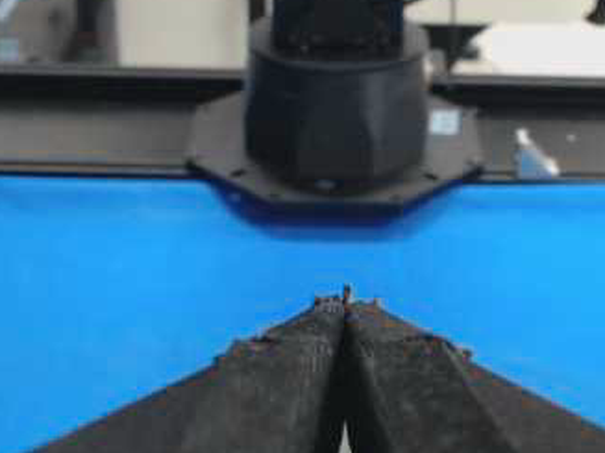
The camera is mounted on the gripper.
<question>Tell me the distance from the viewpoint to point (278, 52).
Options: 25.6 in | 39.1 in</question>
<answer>25.6 in</answer>
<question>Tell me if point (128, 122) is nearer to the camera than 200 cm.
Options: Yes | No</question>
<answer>Yes</answer>
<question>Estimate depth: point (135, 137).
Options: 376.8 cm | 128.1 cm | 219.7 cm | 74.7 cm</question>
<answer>74.7 cm</answer>
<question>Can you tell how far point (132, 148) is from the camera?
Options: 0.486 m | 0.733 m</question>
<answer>0.733 m</answer>
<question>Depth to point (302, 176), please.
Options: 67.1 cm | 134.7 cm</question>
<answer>67.1 cm</answer>
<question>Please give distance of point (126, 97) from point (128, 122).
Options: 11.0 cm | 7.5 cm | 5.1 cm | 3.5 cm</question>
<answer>3.5 cm</answer>
